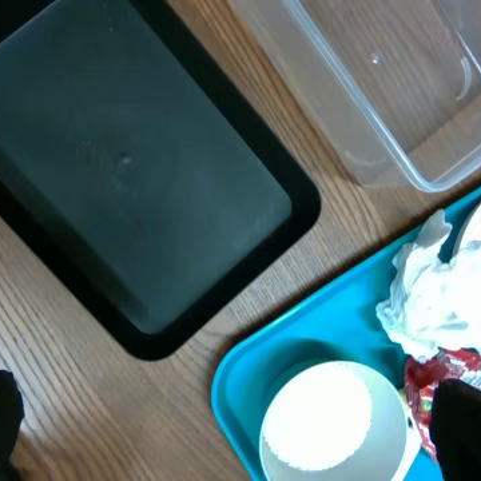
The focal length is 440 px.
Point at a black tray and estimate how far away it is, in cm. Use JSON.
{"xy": [182, 219], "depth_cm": 35.3}
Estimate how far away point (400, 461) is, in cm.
34.6
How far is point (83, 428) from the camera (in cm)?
34.5
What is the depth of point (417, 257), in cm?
34.4
